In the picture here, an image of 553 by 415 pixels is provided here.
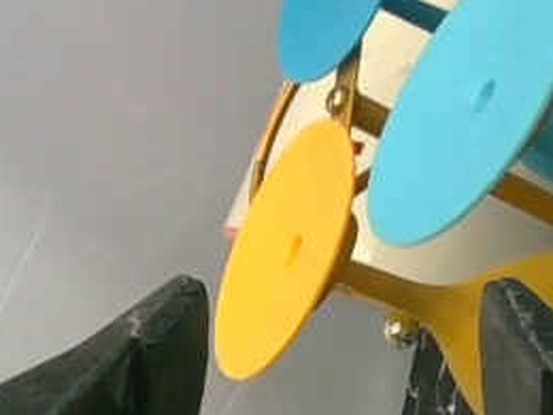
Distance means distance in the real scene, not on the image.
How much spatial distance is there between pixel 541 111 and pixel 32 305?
0.57 metres

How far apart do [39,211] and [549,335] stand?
0.61 metres

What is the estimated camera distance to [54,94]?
709 millimetres

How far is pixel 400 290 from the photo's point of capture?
26.6 centimetres

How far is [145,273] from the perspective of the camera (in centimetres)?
72.0

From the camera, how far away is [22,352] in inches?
26.48

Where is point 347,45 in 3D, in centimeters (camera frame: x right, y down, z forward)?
(2.2, -4.9, 28.0)

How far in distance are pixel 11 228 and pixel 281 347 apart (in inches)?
19.25

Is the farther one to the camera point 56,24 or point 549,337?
point 56,24

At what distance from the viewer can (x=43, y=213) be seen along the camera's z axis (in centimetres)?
69.3

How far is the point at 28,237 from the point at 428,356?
1.076 ft

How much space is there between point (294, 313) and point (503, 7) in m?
0.09

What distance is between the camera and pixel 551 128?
212mm

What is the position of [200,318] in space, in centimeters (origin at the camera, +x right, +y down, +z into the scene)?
(-1.0, 1.6, 13.4)

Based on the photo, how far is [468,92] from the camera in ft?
0.68

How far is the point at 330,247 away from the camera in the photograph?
22.6cm

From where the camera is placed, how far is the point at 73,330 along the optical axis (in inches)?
27.16

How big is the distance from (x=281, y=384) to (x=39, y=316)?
0.646ft

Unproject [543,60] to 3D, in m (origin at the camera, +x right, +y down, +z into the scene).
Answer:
(0.053, -0.029, 0.177)
